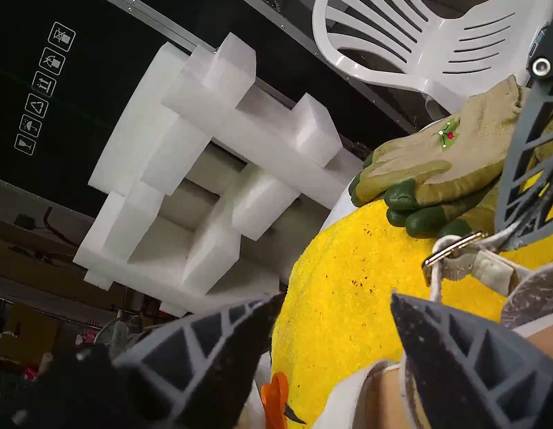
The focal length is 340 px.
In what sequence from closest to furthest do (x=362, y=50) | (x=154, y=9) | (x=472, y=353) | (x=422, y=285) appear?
(x=472, y=353) < (x=422, y=285) < (x=154, y=9) < (x=362, y=50)

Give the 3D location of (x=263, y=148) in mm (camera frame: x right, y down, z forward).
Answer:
(-34, -154, 795)

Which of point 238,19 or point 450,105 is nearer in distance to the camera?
point 450,105

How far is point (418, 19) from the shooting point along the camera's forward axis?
3.378 ft

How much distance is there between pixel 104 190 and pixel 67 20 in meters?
0.536

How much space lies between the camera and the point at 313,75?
1.022 meters

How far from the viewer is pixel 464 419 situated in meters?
0.060

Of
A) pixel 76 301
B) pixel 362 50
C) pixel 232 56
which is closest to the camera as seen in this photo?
pixel 232 56

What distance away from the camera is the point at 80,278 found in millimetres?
2550

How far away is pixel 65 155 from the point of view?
3.882 feet

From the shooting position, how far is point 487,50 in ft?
2.701

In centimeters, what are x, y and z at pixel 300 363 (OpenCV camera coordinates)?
(1.9, 13.3, 29.8)

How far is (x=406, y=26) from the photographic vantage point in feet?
3.394

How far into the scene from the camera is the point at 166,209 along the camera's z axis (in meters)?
1.218

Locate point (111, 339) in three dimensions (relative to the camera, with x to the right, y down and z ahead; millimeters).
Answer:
(-794, 591, 1634)

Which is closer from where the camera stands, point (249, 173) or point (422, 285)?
point (422, 285)

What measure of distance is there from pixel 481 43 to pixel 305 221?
2.602 feet

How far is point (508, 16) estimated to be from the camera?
0.793m

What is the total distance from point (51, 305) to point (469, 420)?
277.6cm

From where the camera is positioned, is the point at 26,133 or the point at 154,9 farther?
the point at 26,133

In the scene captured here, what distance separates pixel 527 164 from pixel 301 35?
972 mm

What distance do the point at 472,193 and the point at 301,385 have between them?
0.690ft

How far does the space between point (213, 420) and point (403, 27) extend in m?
1.249
